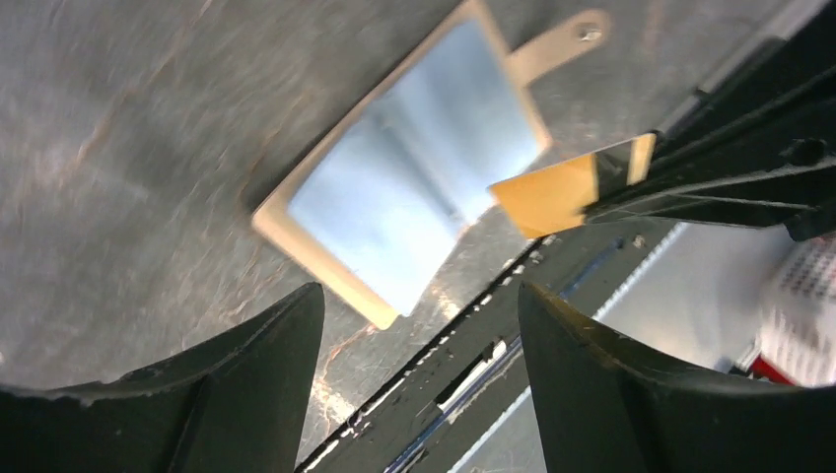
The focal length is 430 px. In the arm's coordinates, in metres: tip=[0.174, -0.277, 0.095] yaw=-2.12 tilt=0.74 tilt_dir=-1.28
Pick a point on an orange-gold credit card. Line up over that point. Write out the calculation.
Orange-gold credit card: at (544, 197)
Going straight down, the gripper lands at: (340, 231)
Error right in the picture ≈ 0.053 m
Error up in the picture ≈ 0.027 m
Picture right, in the arm's axes = (cos(yaw), sin(yaw)) = (cos(-2.12), sin(-2.12)) = (-0.522, -0.853)
Picture up, in the arm's axes = (-sin(yaw), cos(yaw)) = (0.853, -0.522)
Move = error right * picture right + error up * picture up = 0.053 * (-0.522, -0.853) + 0.027 * (0.853, -0.522) = (-0.005, -0.059) m
New position = tip + move = (0.174, -0.277) + (-0.005, -0.059) = (0.169, -0.336) m
Distance to move = sqrt((-0.005)^2 + (-0.059)^2) = 0.059 m
Lined up already (within 0.02 m)? 0.059 >= 0.02, so no
